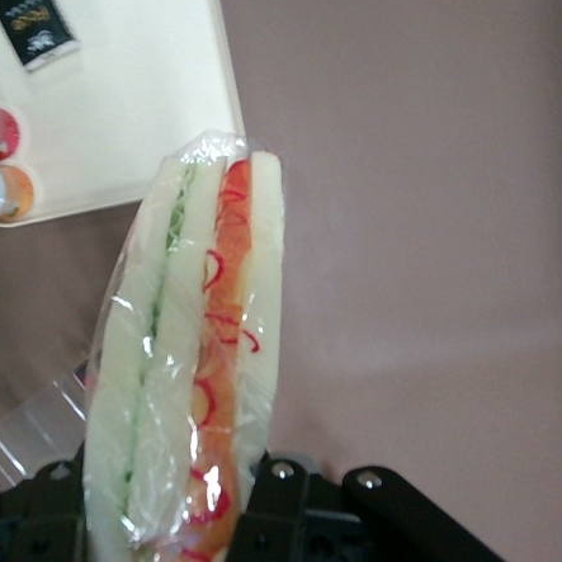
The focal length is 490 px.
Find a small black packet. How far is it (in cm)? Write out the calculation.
Location: (37, 32)
Edge pixels: (5, 32), (54, 6)
Size in the image = √((54 − 5)² + (32 − 6)²) = 55 px
Actual size ≈ 4.9 cm
Depth = focal length × actual size ÷ size in the image = 490 × 4.9 ÷ 55 = 43.7 cm
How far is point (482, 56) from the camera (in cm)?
44.9
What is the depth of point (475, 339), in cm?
47.8
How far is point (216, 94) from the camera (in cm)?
45.5
